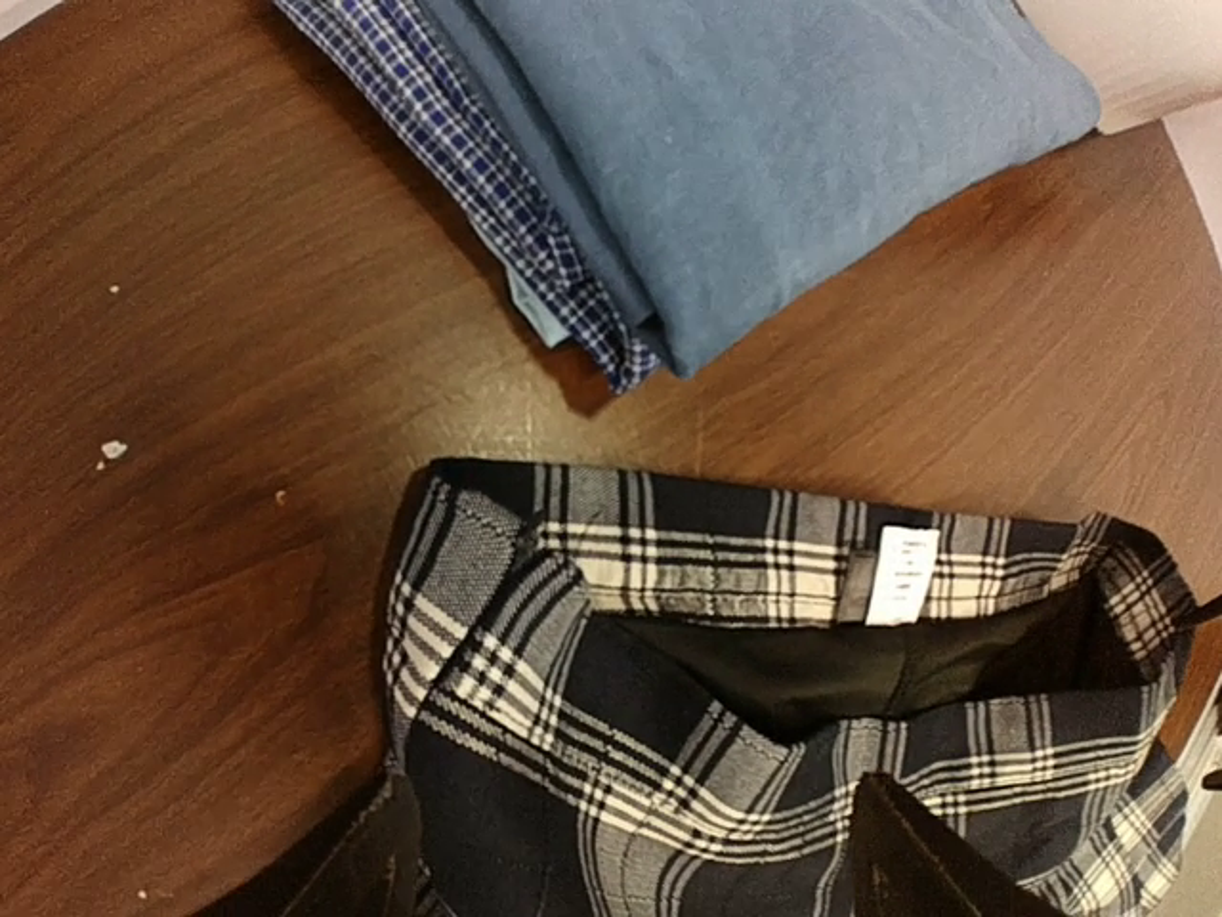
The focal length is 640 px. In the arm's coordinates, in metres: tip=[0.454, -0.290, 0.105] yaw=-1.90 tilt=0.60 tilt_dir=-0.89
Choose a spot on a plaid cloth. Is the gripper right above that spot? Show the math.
Plaid cloth: at (587, 782)
Where the gripper would land: (551, 711)
Error right in the image ≈ 0.013 m
Error up in the image ≈ -0.027 m
Image right, in the arm's axes = (cos(yaw), sin(yaw)) = (cos(-1.90), sin(-1.90)) = (-0.323, -0.946)
Image up, in the arm's axes = (-sin(yaw), cos(yaw)) = (0.946, -0.323)
Move = error right × image right + error up × image up = 0.013 × (-0.323, -0.946) + (-0.027) × (0.946, -0.323) = (-0.030, -0.004) m
Goal = tip + move = (0.454, -0.290) + (-0.030, -0.004) = (0.424, -0.294) m
Length of the move = √((-0.030)² + (-0.004)²) = 0.030 m
Lined up (within 0.02 m)? 0.030 ≥ 0.02, so no
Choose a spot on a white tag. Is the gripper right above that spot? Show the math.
White tag: at (905, 549)
Where the gripper would land: (551, 711)
Error right in the image ≈ 0.136 m
Error up in the image ≈ 0.036 m
Image right, in the arm's axes = (cos(yaw), sin(yaw)) = (cos(-1.90), sin(-1.90)) = (-0.323, -0.946)
Image up, in the arm's axes = (-sin(yaw), cos(yaw)) = (0.946, -0.323)
Move = error right × image right + error up × image up = 0.136 × (-0.323, -0.946) + 0.036 × (0.946, -0.323) = (-0.010, -0.140) m
Goal = tip + move = (0.454, -0.290) + (-0.010, -0.140) = (0.444, -0.430) m
Length of the move = √((-0.010)² + (-0.140)²) = 0.140 m
Lined up (within 0.02 m)? 0.140 ≥ 0.02, so no
